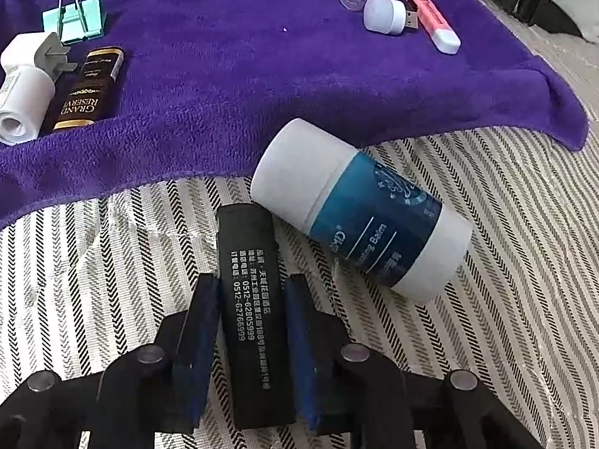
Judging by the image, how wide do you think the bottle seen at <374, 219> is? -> It's about 0.033 m across.
